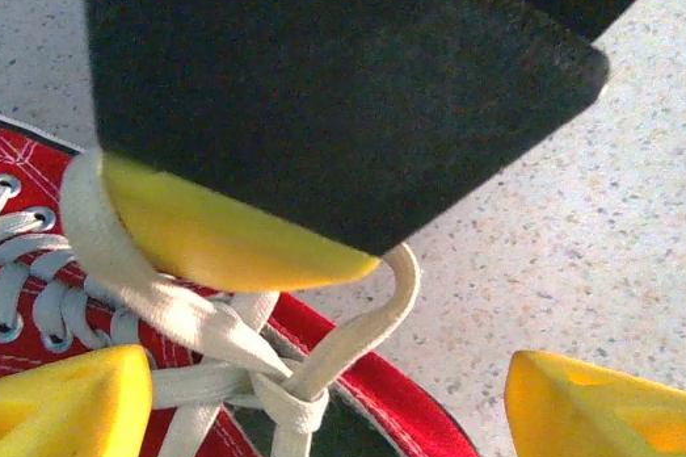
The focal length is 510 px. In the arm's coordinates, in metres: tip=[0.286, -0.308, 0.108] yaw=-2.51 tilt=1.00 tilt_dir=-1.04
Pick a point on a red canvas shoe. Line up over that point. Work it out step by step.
Red canvas shoe: pixel (289, 415)
Going straight down, the gripper lands at: (315, 392)
Offset right in the image ~ -0.005 m
Offset up in the image ~ -0.004 m
Image right, in the arm's axes = (cos(yaw), sin(yaw)) = (cos(-2.51), sin(-2.51)) = (-0.807, -0.590)
Image up, in the arm's axes = (-sin(yaw), cos(yaw)) = (0.590, -0.807)
Move = offset right * image right + offset up * image up = -0.005 * (-0.807, -0.590) + (-0.004) * (0.590, -0.807) = (0.002, 0.006) m
Goal = tip + move = (0.286, -0.308) + (0.002, 0.006) = (0.288, -0.302) m
Length of the move = sqrt(0.002**2 + 0.006**2) = 0.006 m
Lined up to begin with (within 0.02 m)? 0.006 < 0.02, so yes
